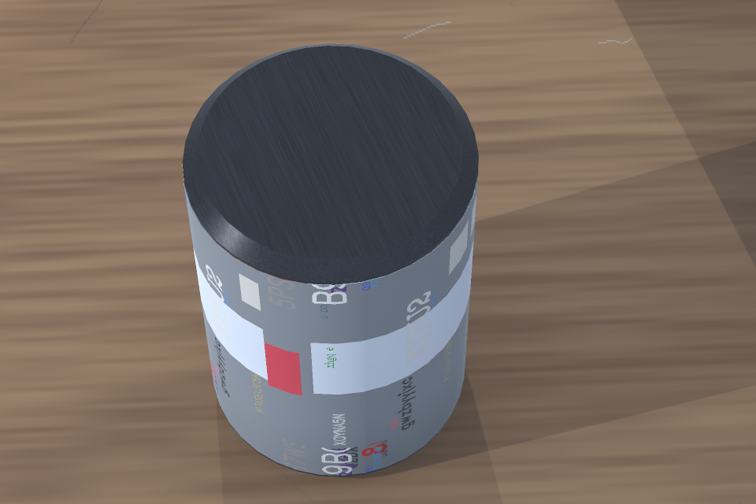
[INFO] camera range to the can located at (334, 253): 45.8 cm
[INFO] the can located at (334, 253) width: 7.1 cm
